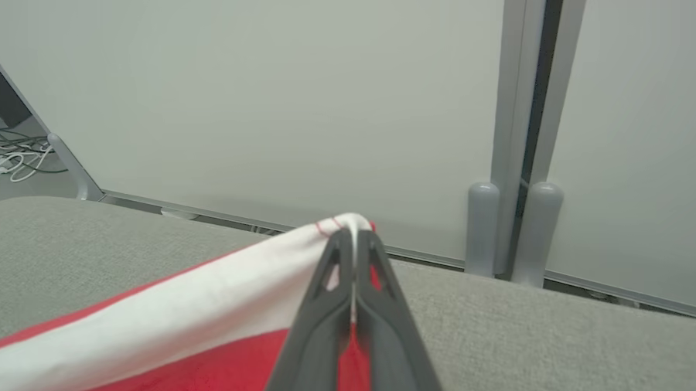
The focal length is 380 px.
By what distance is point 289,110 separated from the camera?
55.3 centimetres

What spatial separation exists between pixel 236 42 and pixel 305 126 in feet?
0.466

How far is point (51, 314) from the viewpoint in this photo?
27.6 cm

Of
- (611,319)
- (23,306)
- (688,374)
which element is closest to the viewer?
(688,374)

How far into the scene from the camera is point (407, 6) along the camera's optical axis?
15.80 inches

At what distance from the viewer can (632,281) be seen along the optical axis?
19.65 inches

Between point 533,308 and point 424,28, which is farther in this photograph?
point 424,28

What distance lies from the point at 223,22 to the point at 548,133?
0.430m

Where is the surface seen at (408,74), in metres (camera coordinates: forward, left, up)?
(0.444, -0.070, 0.139)

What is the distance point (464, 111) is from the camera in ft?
1.447

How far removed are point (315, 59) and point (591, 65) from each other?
30.6 cm

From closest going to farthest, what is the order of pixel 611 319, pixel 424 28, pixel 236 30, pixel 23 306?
1. pixel 611 319
2. pixel 23 306
3. pixel 424 28
4. pixel 236 30

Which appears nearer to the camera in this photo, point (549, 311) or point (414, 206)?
point (549, 311)

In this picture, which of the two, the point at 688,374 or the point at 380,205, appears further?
the point at 380,205

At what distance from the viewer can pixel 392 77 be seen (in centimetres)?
45.5

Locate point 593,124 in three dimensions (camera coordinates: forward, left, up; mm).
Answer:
(403, -263, 77)

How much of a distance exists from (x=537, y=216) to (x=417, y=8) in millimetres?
290

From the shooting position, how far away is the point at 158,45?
591mm

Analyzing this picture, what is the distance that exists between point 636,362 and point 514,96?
0.299 metres

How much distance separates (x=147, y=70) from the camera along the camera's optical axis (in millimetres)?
634

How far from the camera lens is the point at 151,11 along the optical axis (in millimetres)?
555

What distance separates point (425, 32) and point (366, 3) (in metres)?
0.071

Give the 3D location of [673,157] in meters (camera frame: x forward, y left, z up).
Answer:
(0.386, -0.342, 0.041)
